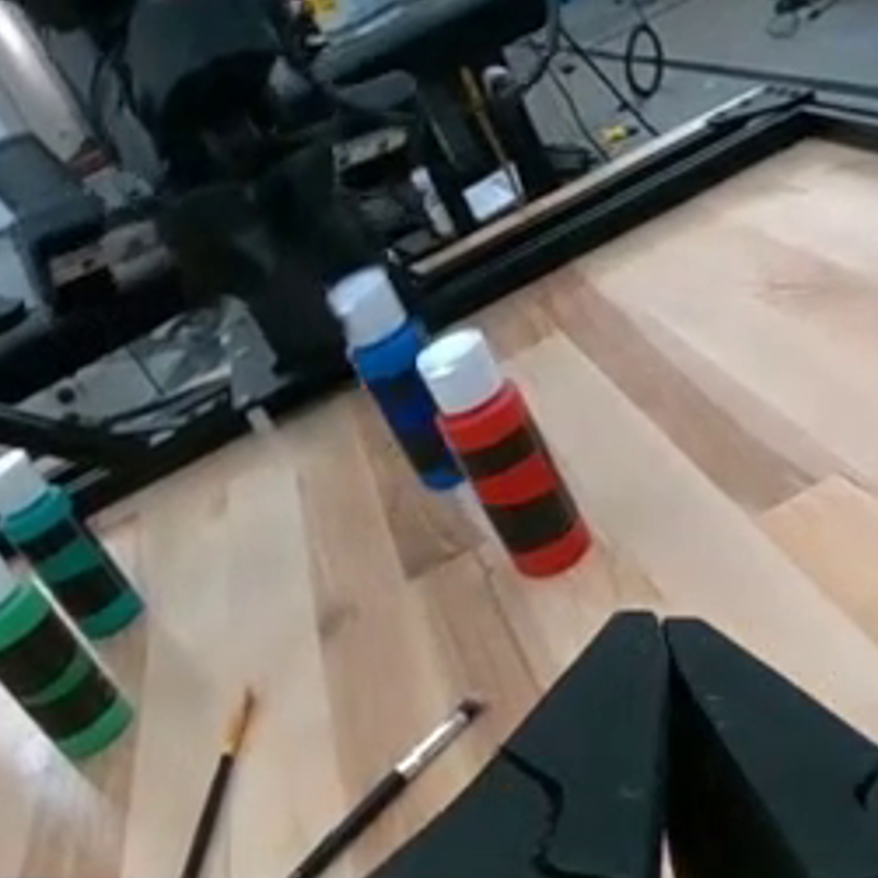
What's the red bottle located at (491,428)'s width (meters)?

~0.032 meters

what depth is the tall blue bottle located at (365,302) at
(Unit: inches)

~18.8 inches

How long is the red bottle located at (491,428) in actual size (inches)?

~4.1 inches

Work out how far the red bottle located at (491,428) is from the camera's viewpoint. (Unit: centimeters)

~42.0 centimeters

